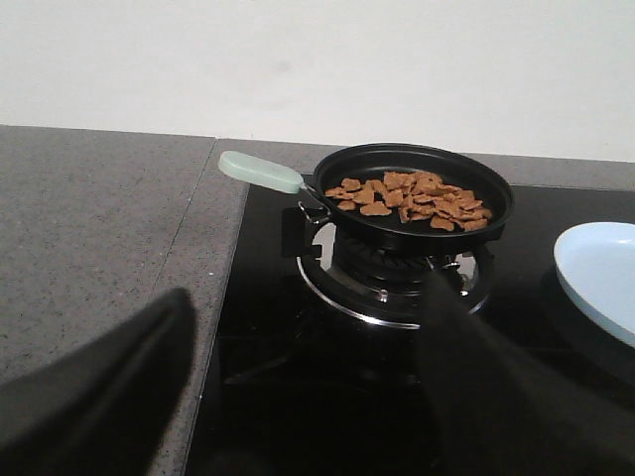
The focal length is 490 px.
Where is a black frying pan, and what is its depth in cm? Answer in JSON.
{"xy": [362, 163], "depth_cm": 46.8}
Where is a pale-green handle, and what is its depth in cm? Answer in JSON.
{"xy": [245, 168], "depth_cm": 34.8}
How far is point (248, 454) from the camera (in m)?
0.288
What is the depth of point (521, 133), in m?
0.683
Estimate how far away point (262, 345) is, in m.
0.359
